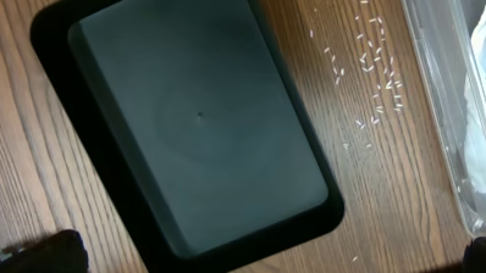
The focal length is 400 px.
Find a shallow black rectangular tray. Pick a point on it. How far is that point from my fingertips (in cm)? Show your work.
Where the fingertips would meet: pixel (273, 253), depth ≈ 9.5 cm
Shallow black rectangular tray: pixel (184, 262), depth ≈ 39.2 cm
Forward = object depth − fingertip depth = 39.2 − 9.5 = 29.7 cm
Right of the fingertips ≈ -9.1 cm
Down from the fingertips ≈ 11.4 cm
Total distance = √(forward² + right² + down²) = √(29.7² + (-9.1)² + 11.4²) = 33.1 cm
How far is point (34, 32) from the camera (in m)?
0.333
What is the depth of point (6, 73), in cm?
36.9
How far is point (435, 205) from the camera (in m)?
0.383
